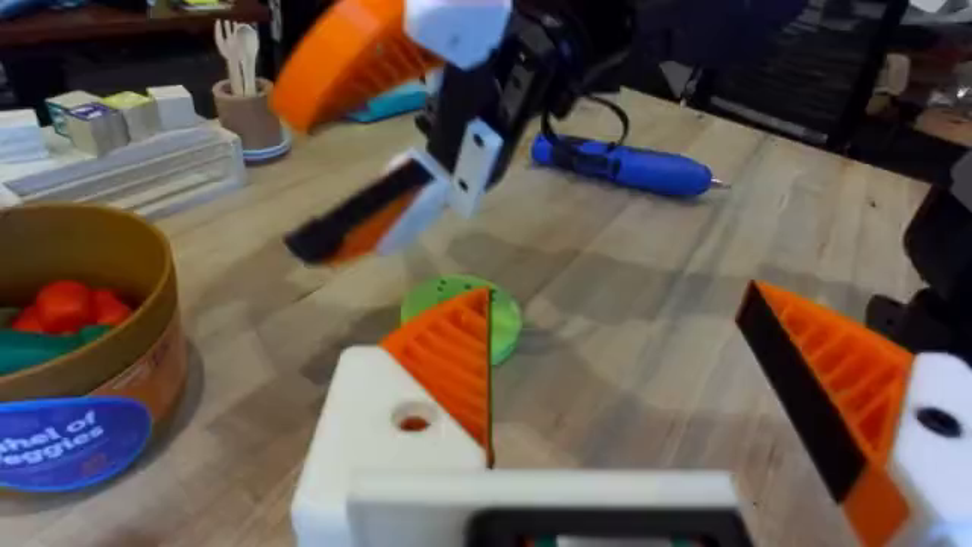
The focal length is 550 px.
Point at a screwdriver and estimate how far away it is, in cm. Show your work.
Pixel: (623, 164)
Opposite edges: (531, 143), (712, 184)
Size in pixels = √((712 - 531)² + (184 - 143)²) = 186 px
Physical size ≈ 20.6 cm
Distance = focal length · physical size / size in pixels = 550 · 20.6 / 186 = 60.9 cm
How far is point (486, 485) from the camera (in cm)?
8.6
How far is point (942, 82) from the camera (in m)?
1.405
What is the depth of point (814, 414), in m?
0.127
